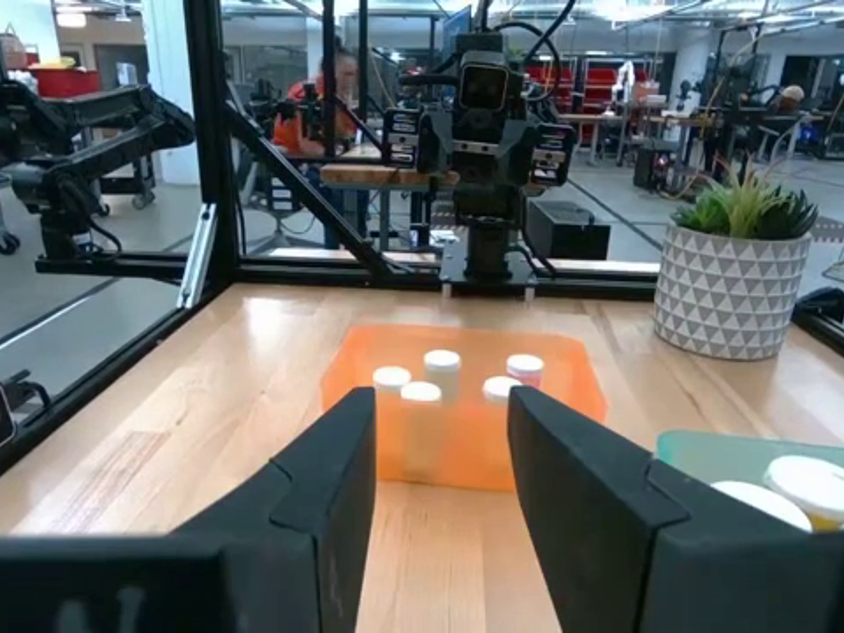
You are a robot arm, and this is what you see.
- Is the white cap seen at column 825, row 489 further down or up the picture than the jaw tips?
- Down.
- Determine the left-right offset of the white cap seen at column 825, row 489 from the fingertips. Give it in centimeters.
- Right 20.1 centimeters.
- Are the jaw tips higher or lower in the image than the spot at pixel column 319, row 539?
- Higher.
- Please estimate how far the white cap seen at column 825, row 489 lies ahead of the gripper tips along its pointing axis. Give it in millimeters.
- 138 millimeters.
